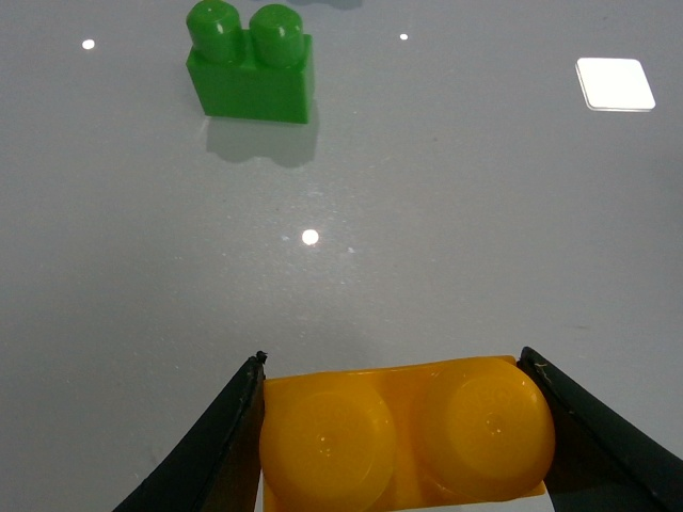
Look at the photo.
(1) how about the point at column 49, row 465, is it farther than 11 inches from the camera
Solution: no
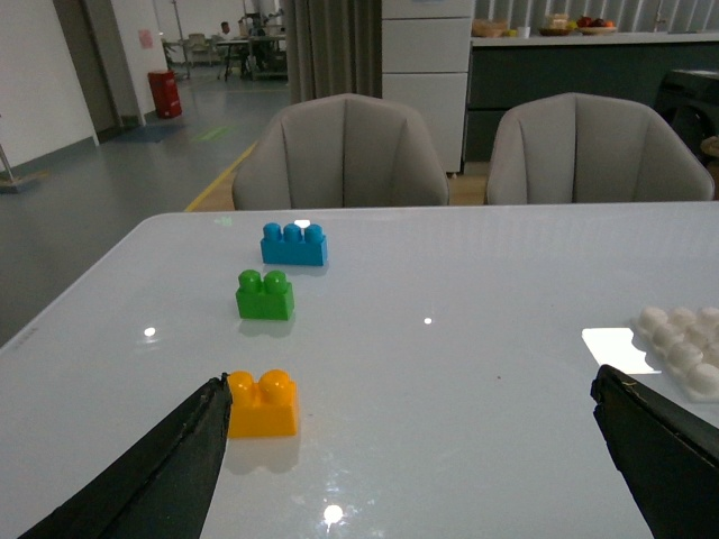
(2) how about the point at column 285, row 400, is it farther than 20 inches from the camera
Solution: no
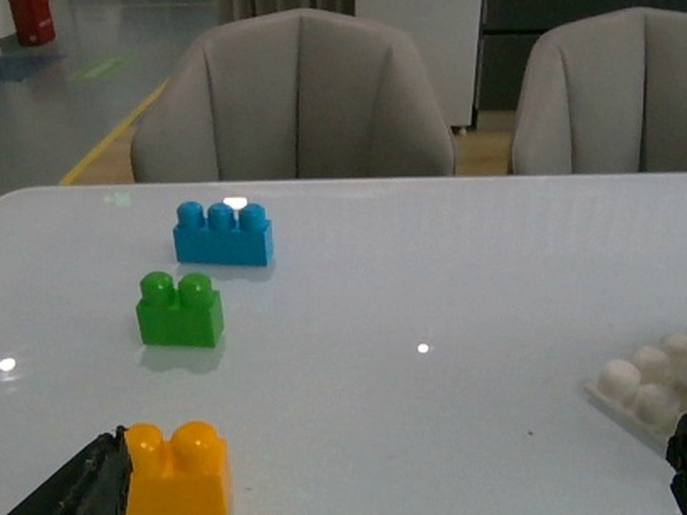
(3) how about the yellow block @ column 178, row 473, is it farther than 30 inches from the camera
Solution: no
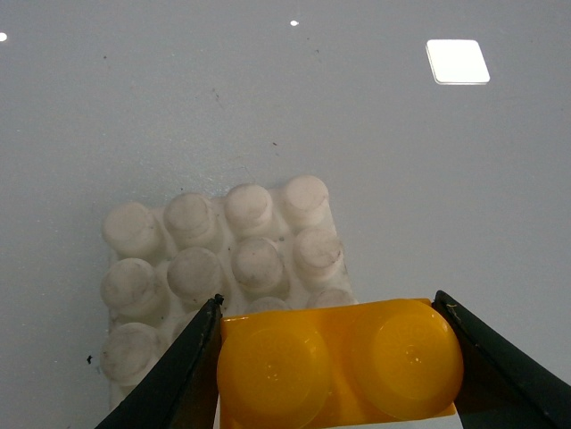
(4) how about the block @ column 339, row 362, is it farther than 7.5 inches from the camera
Solution: no
